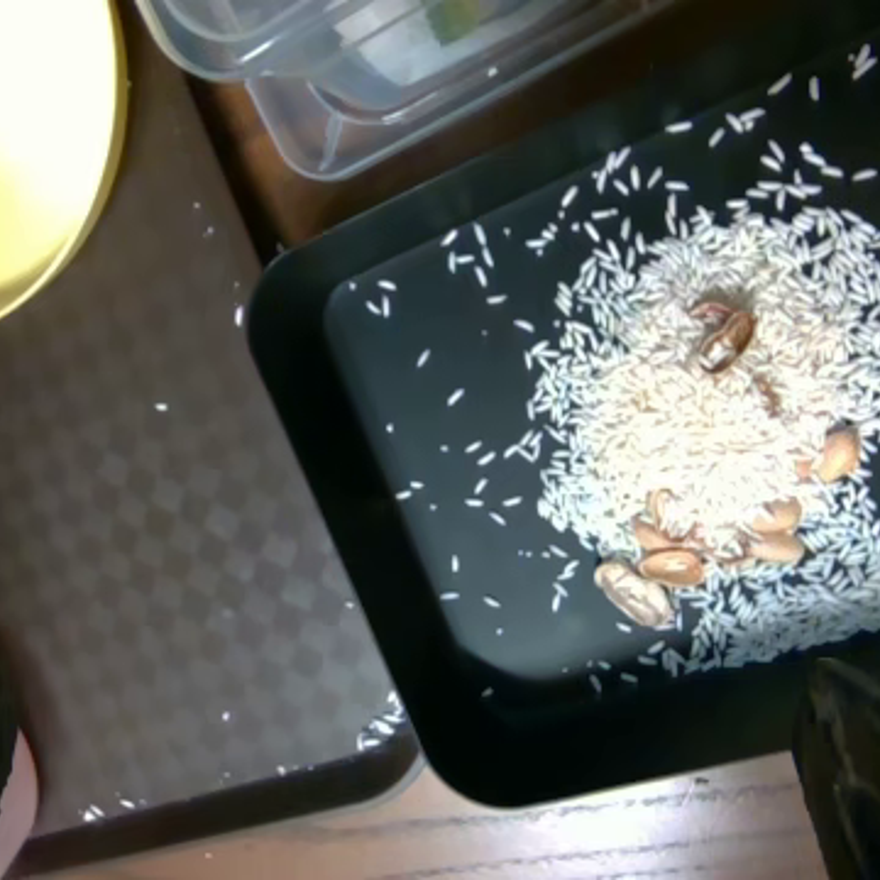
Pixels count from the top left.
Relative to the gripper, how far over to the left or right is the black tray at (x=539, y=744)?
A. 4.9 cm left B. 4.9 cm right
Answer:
B
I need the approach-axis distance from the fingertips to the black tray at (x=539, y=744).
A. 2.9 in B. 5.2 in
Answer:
B
